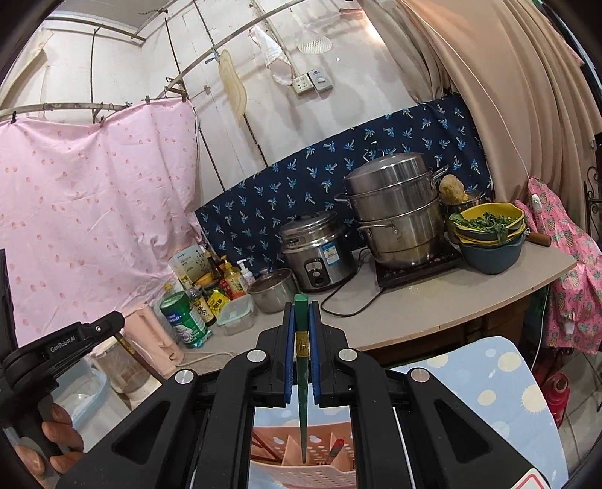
| distance from camera to pixel (380,149) | 864 millimeters |
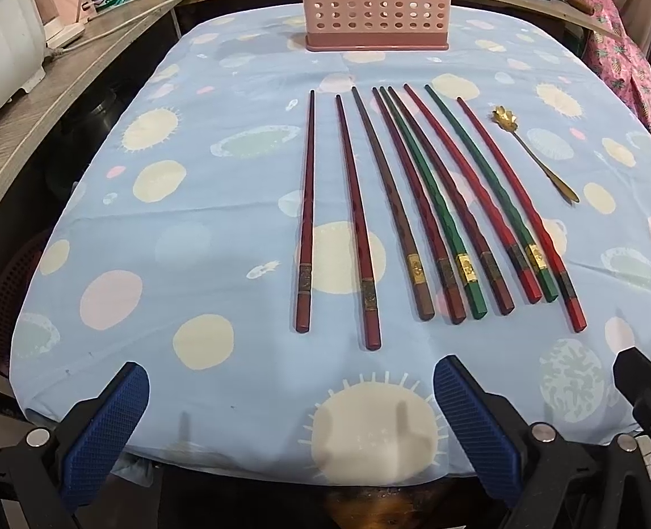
| distance from camera to pixel (181,452) | 149 millimeters |
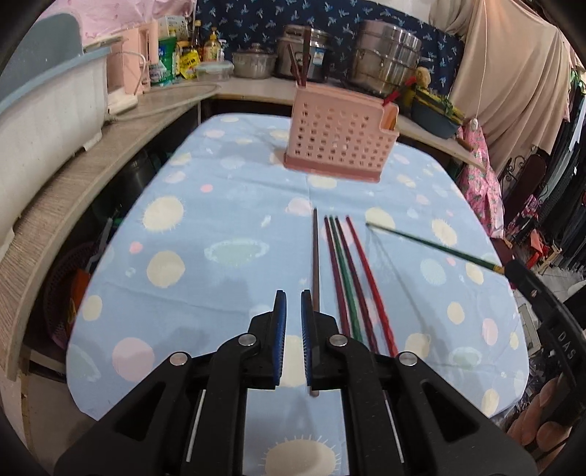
| distance from camera to pixel (222,327) | 195 millimeters |
